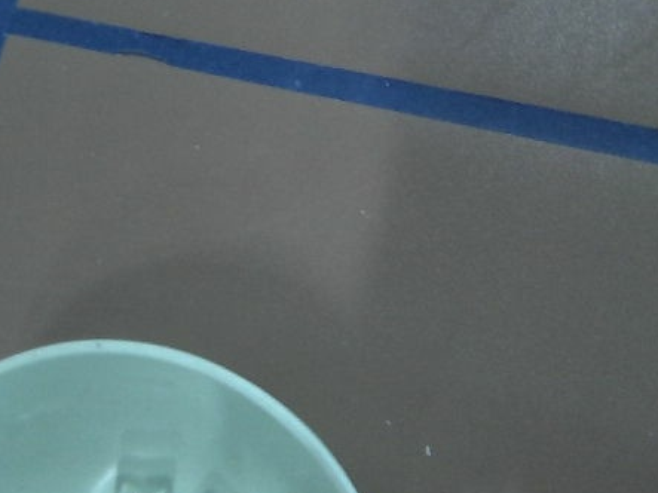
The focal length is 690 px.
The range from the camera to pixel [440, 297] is 0.201m.
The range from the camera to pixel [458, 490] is 0.192m.
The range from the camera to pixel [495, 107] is 0.206m.
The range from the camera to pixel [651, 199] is 0.194m.
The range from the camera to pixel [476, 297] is 0.199m.
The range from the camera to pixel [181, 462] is 0.194m.
